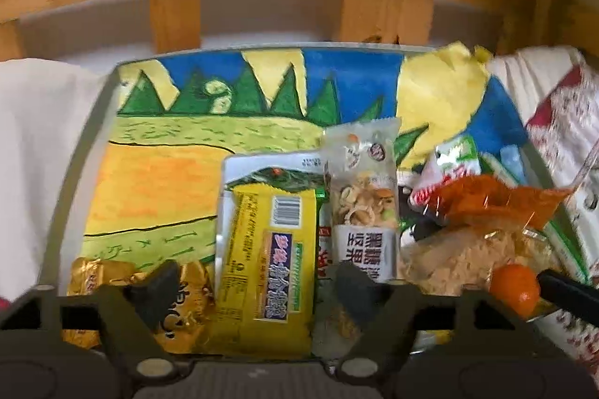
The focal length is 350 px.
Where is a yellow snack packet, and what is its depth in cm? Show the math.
Location: (264, 295)
Endpoints: (223, 267), (314, 275)
Size in pixels = sqrt((314 - 223)^2 + (275 - 267)^2) = 91 px
Real size ≈ 4.8 cm
Depth = focal length * real size / size in pixels = 350 * 4.8 / 91 = 18.5 cm
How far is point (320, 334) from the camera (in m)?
0.159
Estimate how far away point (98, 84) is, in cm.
28.9
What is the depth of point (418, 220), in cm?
21.5
